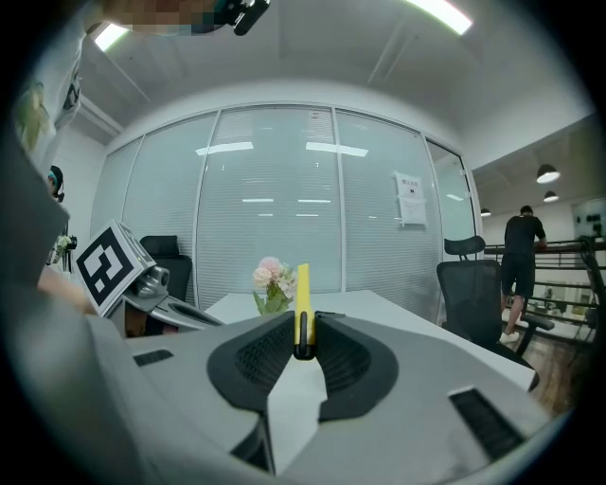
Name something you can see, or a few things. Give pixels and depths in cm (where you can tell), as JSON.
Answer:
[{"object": "knife", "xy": [301, 304], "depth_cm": 12.2}, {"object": "person", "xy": [521, 260]}]

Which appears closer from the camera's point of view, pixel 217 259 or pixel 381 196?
pixel 217 259

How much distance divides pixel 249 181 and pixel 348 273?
39.78 inches

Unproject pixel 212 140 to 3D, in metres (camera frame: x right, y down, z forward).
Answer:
(-0.806, -0.885, 0.992)

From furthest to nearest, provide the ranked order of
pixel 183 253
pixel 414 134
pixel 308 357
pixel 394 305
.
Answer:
pixel 414 134 → pixel 183 253 → pixel 394 305 → pixel 308 357

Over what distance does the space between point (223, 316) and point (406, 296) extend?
4.496 ft

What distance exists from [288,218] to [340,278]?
56.9 centimetres

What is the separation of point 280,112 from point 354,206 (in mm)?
1097

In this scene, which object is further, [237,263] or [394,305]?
[237,263]

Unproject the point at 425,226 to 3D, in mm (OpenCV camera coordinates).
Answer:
(1144, -125, 1095)

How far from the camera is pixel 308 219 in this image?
1.007 m

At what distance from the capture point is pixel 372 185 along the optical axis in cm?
107.0

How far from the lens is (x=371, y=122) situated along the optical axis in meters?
1.124

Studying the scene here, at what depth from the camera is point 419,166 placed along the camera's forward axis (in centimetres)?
112.8

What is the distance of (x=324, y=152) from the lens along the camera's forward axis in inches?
41.23

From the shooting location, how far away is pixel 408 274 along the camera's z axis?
105.8cm

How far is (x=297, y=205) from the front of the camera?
1.007m

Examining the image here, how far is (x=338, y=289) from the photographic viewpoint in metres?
0.993
